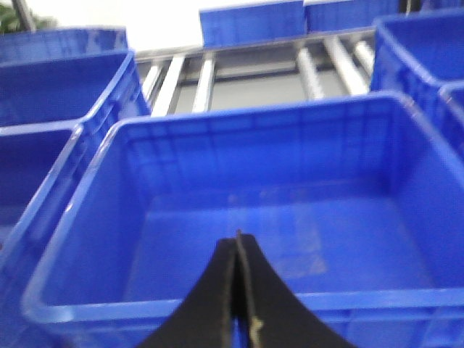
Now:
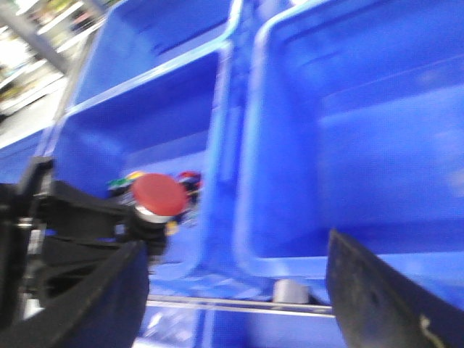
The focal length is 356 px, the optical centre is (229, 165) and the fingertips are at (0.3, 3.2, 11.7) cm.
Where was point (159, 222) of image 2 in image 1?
out of view
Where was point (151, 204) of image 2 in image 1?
out of view
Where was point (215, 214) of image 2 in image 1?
[9, 270]
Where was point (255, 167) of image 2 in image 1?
[70, 227]
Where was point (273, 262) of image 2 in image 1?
[61, 309]
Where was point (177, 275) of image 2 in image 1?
out of view
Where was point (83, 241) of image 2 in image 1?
out of view
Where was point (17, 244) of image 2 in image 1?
out of view
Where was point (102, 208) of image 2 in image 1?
out of view
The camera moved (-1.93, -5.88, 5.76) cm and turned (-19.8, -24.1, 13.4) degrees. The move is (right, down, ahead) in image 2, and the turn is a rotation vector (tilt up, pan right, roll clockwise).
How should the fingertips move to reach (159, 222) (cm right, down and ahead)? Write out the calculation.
In image 1: out of view, so can't triangulate
Estimated depth: about 23.7 cm
Right of the camera = (x - centre x) * depth / focal length = (159 - 229) * 23.7 / 356 = -4.7 cm
Down from the camera = (y - centre y) * depth / focal length = (222 - 165) * 23.7 / 356 = 3.8 cm
From the fingertips = (right, down, depth) - fingertips = (-4.7, 3.8, 23.7) - (0.3, 3.2, 11.7) = (-5.0, 0.6, 12.0) cm
Between the fingers? no
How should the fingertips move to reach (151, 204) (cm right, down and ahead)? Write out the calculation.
In image 1: out of view, so can't triangulate
Estimated depth: about 22.8 cm
Right of the camera = (x - centre x) * depth / focal length = (151 - 229) * 22.8 / 356 = -5.0 cm
Down from the camera = (y - centre y) * depth / focal length = (204 - 165) * 22.8 / 356 = 2.5 cm
From the fingertips = (right, down, depth) - fingertips = (-5.0, 2.5, 22.8) - (0.3, 3.2, 11.7) = (-5.3, -0.7, 11.1) cm
Between the fingers? no
